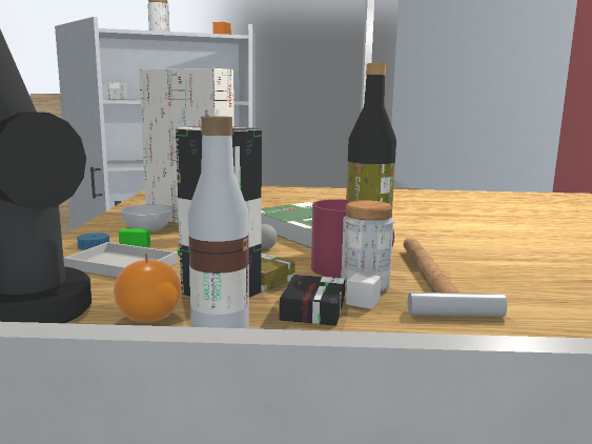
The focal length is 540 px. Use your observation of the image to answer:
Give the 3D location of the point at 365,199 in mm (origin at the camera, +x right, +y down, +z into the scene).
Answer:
(109, -35, 846)

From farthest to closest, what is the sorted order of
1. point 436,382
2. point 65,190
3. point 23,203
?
point 65,190
point 23,203
point 436,382

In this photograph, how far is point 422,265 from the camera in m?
0.768

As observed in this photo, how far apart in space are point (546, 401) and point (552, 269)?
578 millimetres

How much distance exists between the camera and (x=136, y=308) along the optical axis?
0.574 metres

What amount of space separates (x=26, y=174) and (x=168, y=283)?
183mm

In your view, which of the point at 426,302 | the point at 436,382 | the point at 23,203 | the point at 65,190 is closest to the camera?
the point at 436,382

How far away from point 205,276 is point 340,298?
177mm

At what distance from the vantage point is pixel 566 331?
0.604 m

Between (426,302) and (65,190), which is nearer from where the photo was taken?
(65,190)

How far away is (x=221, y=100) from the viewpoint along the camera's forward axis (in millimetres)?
971

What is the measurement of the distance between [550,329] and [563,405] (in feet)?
1.104

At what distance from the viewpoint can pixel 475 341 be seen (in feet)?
1.004

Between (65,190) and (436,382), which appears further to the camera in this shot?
(65,190)

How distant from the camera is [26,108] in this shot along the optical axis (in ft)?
1.828

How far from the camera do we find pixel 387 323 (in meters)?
0.616

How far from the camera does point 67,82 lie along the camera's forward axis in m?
2.059

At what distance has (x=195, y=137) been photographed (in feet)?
2.061

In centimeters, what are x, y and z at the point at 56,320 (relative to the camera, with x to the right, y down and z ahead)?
(-26.3, 10.8, 58.6)

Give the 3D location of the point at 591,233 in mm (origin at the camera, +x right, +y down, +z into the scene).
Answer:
(574, 22, 1051)

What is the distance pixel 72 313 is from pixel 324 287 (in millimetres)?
290

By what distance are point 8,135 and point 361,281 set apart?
1.363 feet
